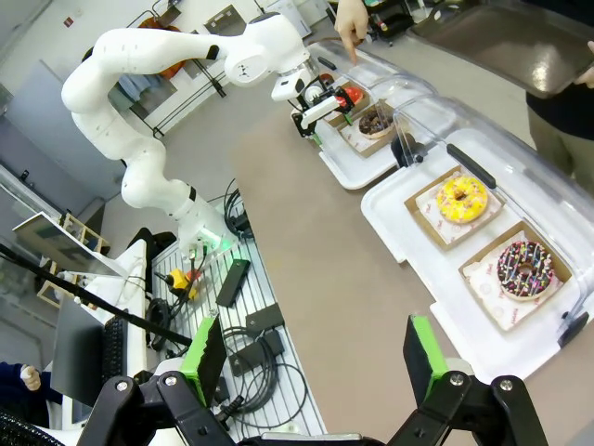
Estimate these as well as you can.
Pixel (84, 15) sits 270.5 centimeters from the camera.
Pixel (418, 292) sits 54.0 centimeters from the camera.
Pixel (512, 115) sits 160.2 centimeters from the camera.
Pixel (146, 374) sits 85.8 centimeters from the camera.
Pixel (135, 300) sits 111.3 centimeters from the camera.
